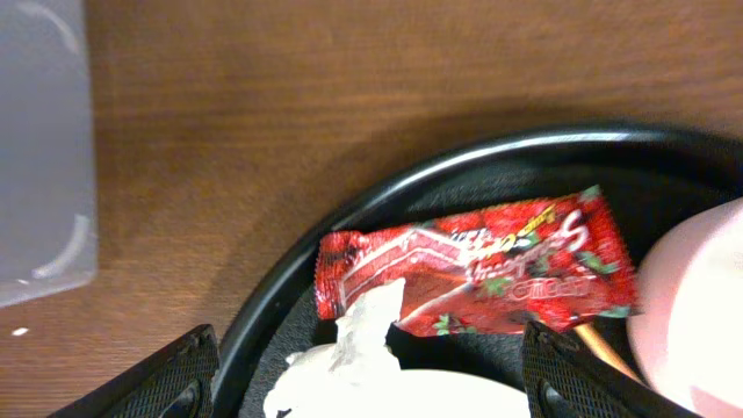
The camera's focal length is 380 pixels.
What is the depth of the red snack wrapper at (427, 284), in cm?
16.0
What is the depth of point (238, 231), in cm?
19.2
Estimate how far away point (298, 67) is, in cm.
19.6
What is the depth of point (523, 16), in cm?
18.8
